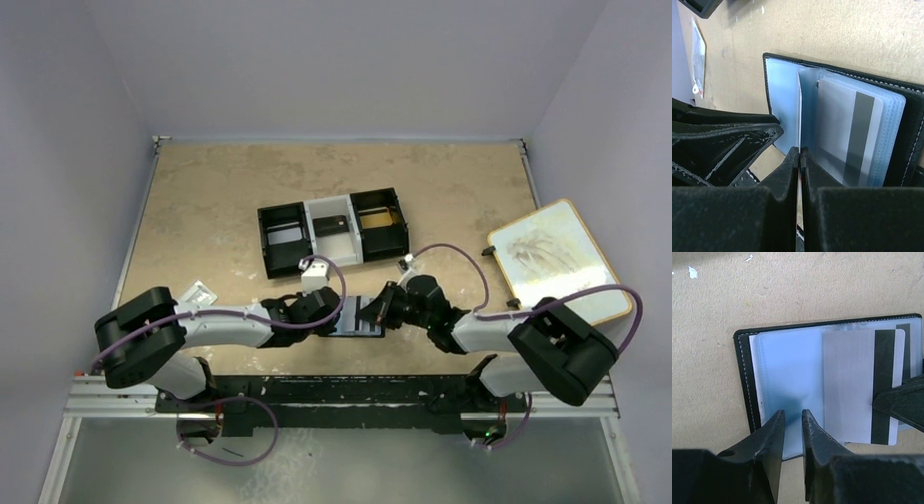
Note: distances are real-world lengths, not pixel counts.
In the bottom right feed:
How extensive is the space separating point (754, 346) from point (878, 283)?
114mm

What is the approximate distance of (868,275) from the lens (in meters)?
0.162

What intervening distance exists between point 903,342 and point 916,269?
0.293ft

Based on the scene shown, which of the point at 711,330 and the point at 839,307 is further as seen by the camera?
the point at 839,307

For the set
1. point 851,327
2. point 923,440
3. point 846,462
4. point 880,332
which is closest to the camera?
point 846,462

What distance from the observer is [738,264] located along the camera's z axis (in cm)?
13.5

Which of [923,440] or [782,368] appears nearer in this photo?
[782,368]

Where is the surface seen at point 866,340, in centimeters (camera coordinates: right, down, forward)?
(4.7, -2.5, 13.7)

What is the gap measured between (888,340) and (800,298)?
2.72 inches

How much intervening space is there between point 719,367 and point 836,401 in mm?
87

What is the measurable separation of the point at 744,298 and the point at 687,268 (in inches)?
1.47

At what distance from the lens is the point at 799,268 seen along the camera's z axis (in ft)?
0.480

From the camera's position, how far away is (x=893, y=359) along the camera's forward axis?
135mm

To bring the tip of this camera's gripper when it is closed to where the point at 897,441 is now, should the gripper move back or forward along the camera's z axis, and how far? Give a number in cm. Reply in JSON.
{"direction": "forward", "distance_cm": 4.6}

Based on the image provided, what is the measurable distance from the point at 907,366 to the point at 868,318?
0.166 feet

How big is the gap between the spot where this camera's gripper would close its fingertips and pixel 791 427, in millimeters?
13

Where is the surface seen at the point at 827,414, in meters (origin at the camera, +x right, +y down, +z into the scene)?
(0.023, 0.028, 0.157)

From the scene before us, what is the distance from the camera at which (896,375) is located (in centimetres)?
13.7

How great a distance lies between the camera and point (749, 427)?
0.151 metres

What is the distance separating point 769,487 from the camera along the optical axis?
2.85 inches

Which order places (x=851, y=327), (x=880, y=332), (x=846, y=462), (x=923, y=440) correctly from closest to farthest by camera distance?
(x=846, y=462) → (x=880, y=332) → (x=851, y=327) → (x=923, y=440)

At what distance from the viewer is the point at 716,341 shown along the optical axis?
0.453ft

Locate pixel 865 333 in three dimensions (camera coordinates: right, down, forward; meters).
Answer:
(0.046, -0.030, 0.137)

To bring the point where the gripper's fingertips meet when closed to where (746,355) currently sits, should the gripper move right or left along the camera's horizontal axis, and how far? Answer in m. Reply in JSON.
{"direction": "left", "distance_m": 0.031}

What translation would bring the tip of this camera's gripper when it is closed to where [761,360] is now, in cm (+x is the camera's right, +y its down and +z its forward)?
(-2.1, -3.8, -0.9)

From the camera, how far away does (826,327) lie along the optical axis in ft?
0.500
